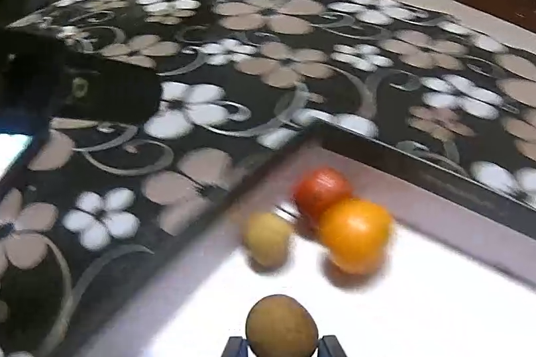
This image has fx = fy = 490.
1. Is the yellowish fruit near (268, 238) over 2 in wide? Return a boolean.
false
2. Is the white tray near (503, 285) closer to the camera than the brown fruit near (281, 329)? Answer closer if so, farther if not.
farther
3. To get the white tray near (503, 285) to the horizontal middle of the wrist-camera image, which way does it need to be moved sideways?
left
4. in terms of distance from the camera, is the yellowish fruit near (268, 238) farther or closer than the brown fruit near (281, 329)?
farther
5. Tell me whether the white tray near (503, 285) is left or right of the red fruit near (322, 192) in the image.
right
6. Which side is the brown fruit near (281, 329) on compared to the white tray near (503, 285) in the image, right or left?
left
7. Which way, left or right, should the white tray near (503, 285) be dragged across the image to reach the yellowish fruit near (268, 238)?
left
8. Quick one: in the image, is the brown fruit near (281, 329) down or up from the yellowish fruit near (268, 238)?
down
